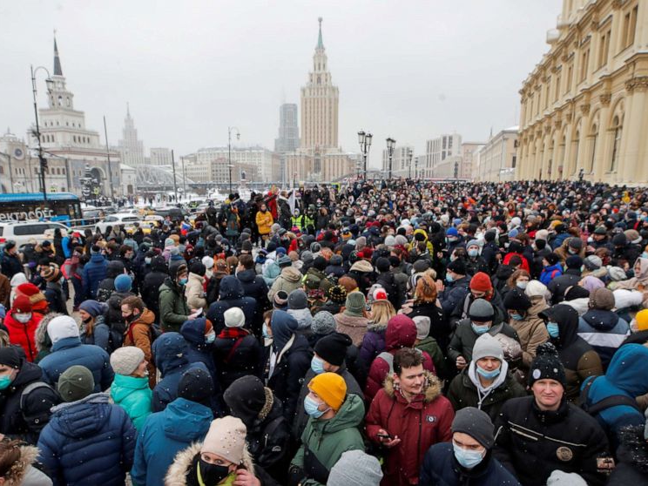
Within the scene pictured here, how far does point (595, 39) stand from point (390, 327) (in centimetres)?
3734

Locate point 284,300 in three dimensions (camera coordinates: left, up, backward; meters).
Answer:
(0.49, -0.72, -4.92)

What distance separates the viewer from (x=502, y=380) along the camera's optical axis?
2.70 meters

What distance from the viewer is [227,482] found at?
1950 millimetres

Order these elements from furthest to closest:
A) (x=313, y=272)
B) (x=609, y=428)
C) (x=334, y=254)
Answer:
(x=334, y=254) → (x=313, y=272) → (x=609, y=428)

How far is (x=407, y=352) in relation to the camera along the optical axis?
2.65 m

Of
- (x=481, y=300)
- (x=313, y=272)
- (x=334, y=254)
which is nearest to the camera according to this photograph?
(x=481, y=300)

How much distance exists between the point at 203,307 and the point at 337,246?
367 cm

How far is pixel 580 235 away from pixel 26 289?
959 cm

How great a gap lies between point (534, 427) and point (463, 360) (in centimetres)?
106

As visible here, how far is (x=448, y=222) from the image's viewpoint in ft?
41.2

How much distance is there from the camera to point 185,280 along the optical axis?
5.51m

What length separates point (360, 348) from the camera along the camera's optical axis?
3760mm

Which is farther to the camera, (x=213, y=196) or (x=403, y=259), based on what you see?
(x=213, y=196)

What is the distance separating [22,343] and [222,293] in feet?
7.35

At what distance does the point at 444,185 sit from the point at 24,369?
34460 millimetres

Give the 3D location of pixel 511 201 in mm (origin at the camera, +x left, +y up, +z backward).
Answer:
(-8702, 1907, -17393)

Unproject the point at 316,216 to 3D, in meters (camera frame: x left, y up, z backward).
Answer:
(0.26, 1.07, -15.75)

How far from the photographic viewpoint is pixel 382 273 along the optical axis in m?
6.09

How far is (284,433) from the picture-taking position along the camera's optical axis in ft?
8.46

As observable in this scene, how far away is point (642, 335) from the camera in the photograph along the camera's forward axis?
10.1ft

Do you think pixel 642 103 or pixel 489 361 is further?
pixel 642 103
